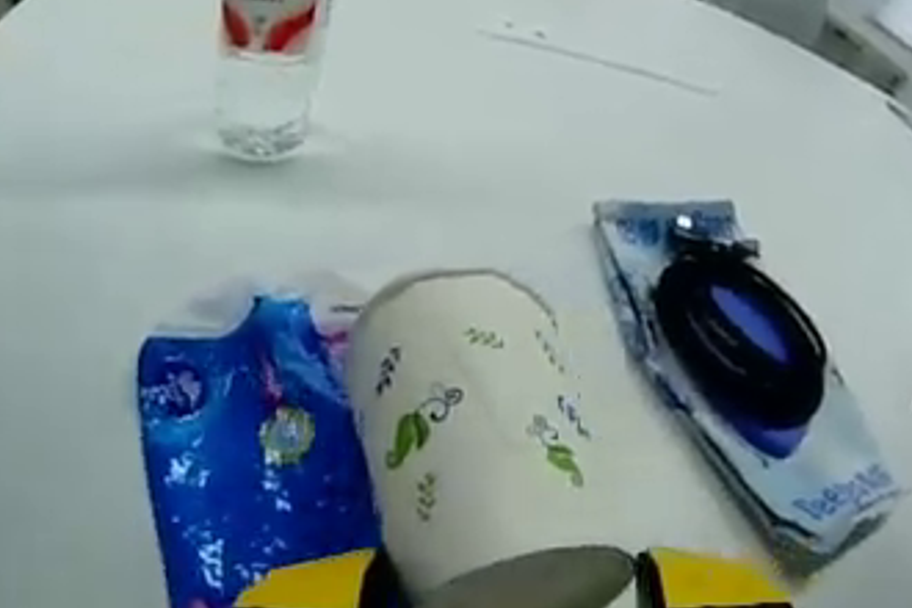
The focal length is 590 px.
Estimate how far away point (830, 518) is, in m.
0.208
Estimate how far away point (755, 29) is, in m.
1.125
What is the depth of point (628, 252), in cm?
31.3
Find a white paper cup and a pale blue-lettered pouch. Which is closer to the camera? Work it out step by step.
White paper cup: pixel (496, 490), depth ≈ 11.2 cm
Pale blue-lettered pouch: pixel (813, 485), depth ≈ 23.2 cm
Depths: 11.2 < 23.2
Closer: white paper cup
